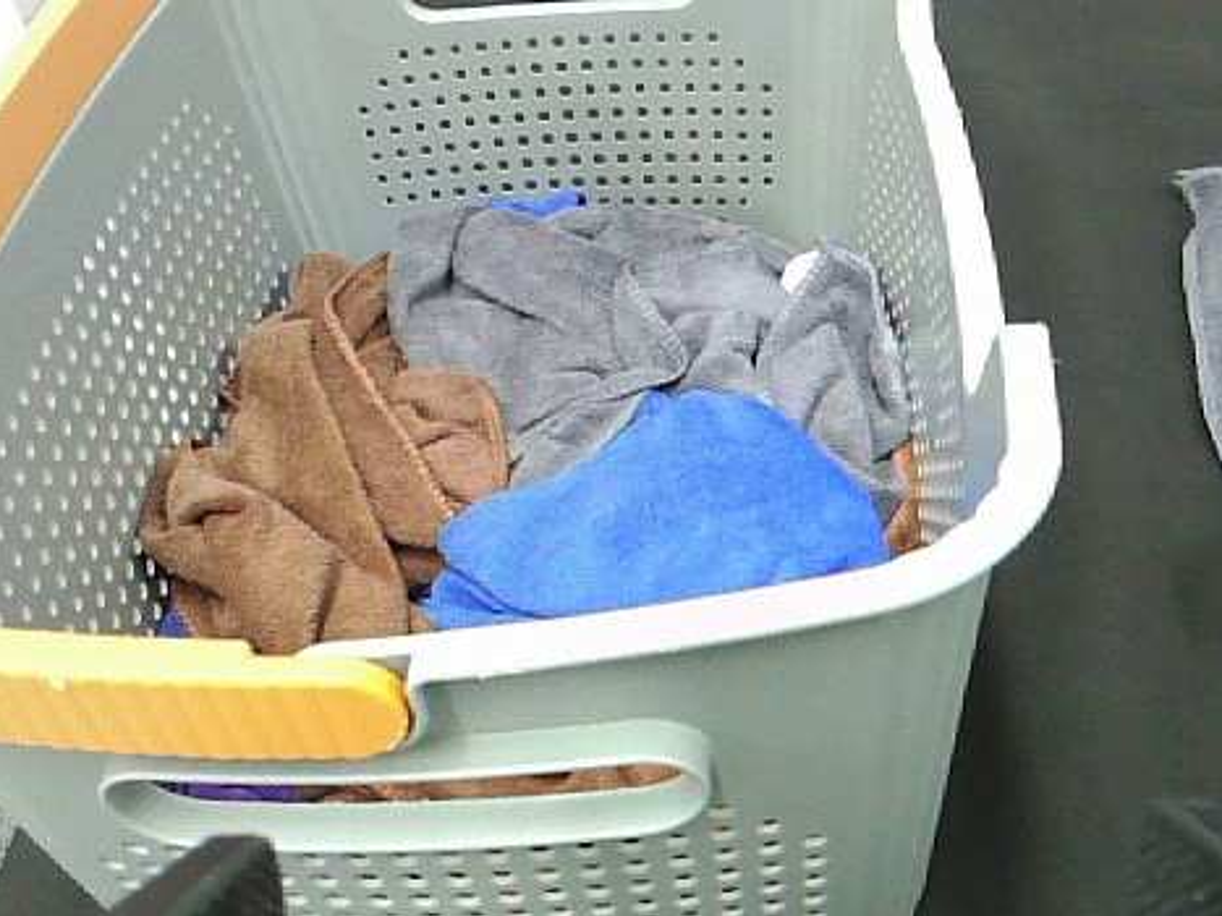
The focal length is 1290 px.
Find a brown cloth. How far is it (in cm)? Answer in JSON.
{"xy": [312, 482], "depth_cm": 42.3}
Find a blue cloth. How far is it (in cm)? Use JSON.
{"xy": [663, 501], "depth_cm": 41.3}
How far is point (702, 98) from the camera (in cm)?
52.7
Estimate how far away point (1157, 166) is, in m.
0.632
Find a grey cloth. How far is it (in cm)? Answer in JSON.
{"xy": [626, 315], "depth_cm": 48.2}
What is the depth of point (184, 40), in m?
0.456
